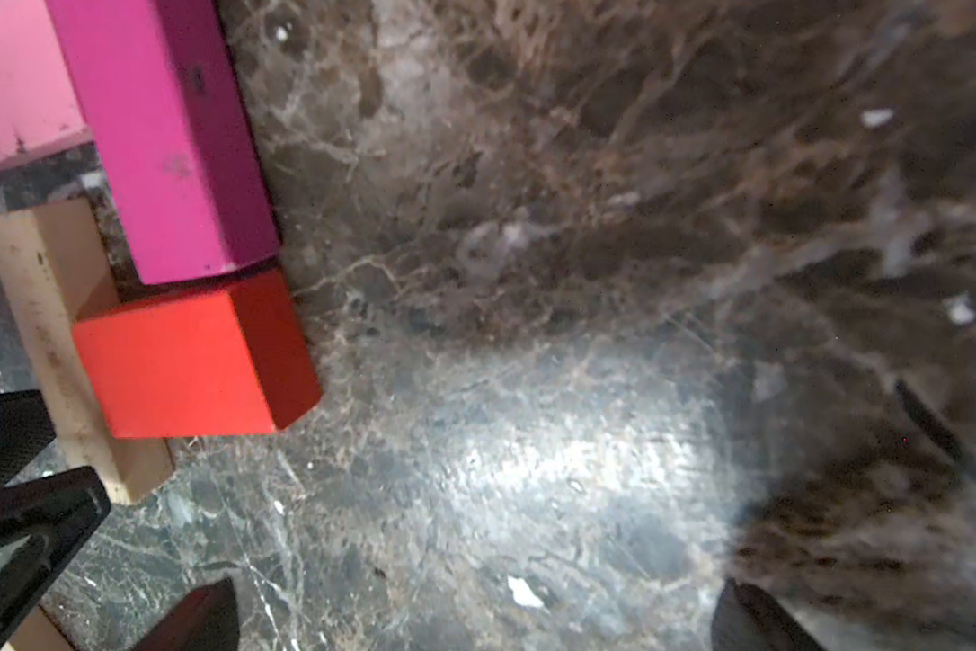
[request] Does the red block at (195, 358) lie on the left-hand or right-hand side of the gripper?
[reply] left
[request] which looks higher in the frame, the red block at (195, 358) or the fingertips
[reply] the red block at (195, 358)
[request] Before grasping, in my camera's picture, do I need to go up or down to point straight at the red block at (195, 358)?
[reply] up
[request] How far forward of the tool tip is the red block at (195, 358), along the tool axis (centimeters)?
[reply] approx. 4.3 cm
